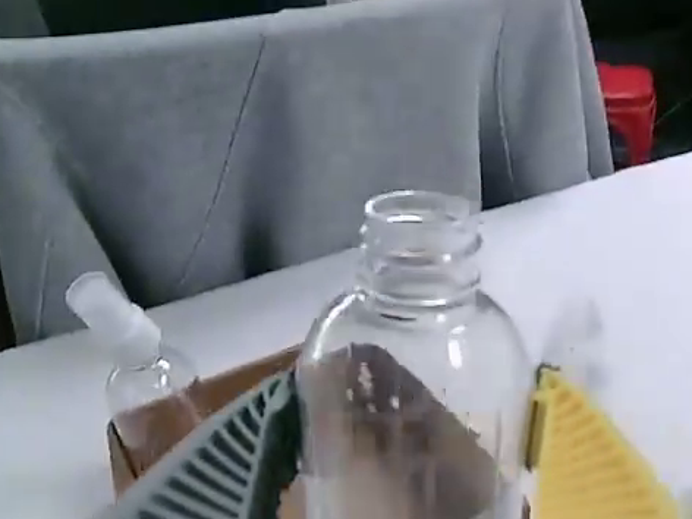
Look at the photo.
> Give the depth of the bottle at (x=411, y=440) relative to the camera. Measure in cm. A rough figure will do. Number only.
11
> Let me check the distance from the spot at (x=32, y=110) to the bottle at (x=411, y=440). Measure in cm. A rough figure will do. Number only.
47
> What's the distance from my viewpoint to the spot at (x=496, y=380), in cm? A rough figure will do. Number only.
11
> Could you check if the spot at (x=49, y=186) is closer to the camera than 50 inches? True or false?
True.
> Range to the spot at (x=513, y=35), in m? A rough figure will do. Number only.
0.55
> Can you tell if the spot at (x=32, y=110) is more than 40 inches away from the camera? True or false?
False.
